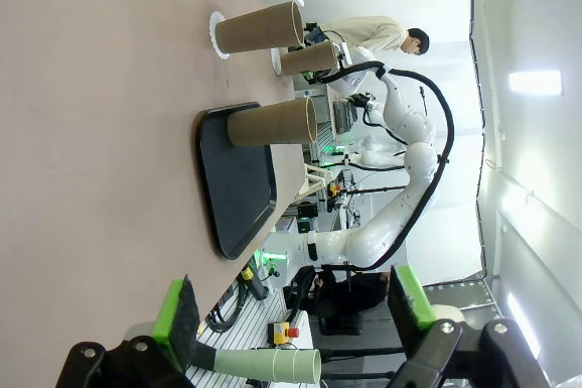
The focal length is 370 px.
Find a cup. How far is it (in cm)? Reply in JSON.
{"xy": [270, 27], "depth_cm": 62.9}
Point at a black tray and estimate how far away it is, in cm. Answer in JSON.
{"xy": [238, 176], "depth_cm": 70.6}
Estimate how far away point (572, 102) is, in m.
2.160
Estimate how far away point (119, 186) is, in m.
0.377
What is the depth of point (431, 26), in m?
3.069
